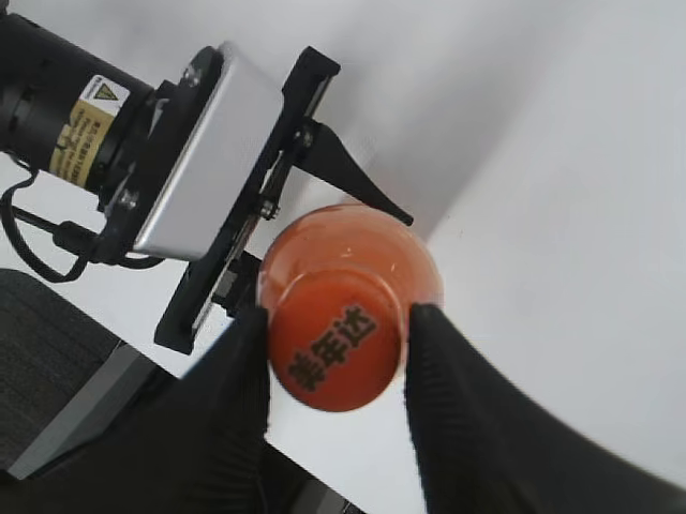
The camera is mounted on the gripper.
The up/down offset of the orange cap from the tool axis, in the end effector's frame, is 0.010 meters up.
In the pointing direction, the distance still to close between the jaws and the label near (x=97, y=109) is 0.121 meters.
In the wrist camera image, the vertical offset of the bottle from the gripper's pointing line is 0.020 meters up.
